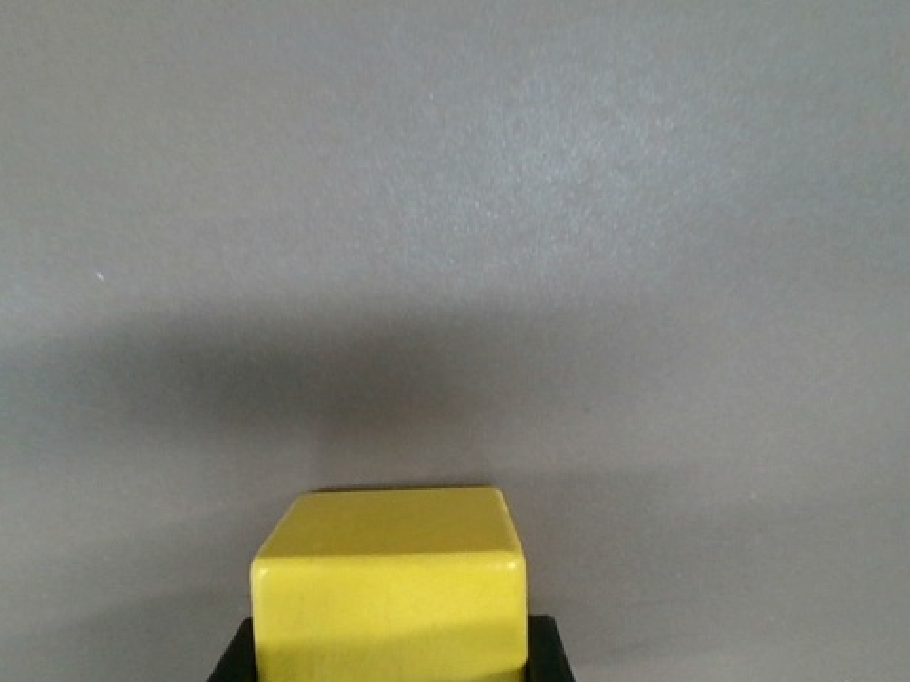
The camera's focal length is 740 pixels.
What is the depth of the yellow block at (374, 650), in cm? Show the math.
Real size ≈ 5.0 cm
Endpoints: (258, 655), (527, 645)
Size in the image = sqrt((527 - 258)^2 + (655 - 645)^2) = 269 px
Distance from the camera = focal length * real size / size in the image = 740 * 5.0 / 269 = 13.8 cm
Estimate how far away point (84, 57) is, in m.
0.163
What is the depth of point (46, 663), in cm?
18.3
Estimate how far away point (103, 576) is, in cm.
18.0
